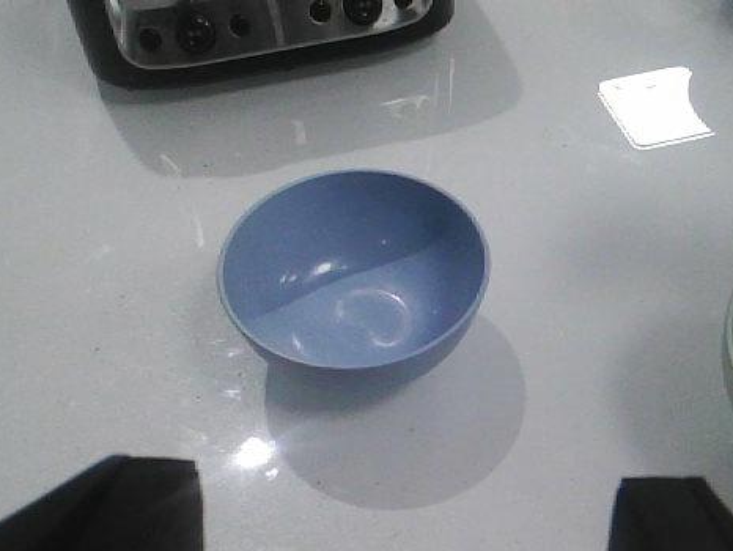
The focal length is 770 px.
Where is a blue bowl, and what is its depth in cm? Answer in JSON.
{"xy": [356, 268], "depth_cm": 44.4}
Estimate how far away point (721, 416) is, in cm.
38.7
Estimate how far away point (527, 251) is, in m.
0.460
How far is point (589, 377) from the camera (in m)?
0.404
